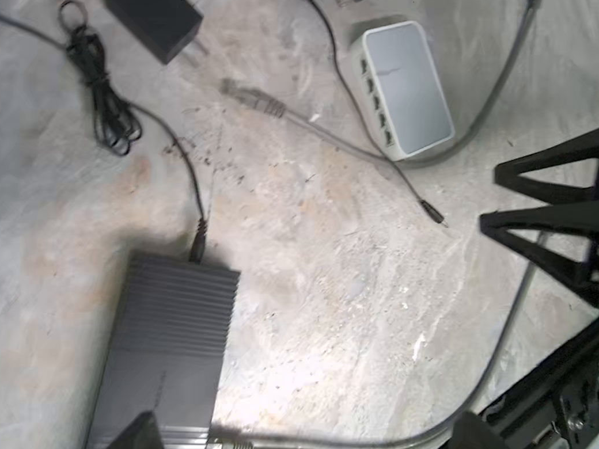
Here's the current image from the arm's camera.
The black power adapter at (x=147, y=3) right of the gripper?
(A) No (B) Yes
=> (A) No
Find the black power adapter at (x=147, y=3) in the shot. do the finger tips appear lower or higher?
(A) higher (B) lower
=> (B) lower
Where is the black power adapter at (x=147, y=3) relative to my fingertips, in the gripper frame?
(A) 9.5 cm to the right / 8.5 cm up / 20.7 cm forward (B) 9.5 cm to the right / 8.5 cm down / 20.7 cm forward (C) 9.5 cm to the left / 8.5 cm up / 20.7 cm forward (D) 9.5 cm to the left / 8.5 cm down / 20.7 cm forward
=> (C) 9.5 cm to the left / 8.5 cm up / 20.7 cm forward
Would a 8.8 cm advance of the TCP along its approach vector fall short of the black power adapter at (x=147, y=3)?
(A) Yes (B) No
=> (A) Yes
